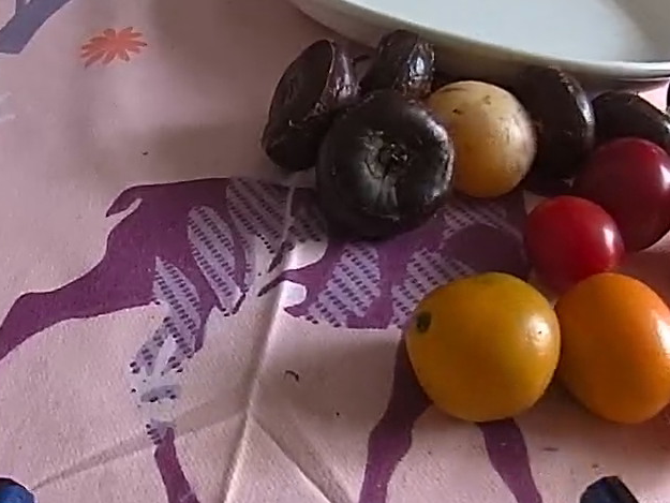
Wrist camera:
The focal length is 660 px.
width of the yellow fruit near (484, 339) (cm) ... 3.6
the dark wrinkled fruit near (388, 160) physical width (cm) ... 4.5
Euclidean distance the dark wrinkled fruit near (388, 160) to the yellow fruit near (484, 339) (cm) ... 7.3
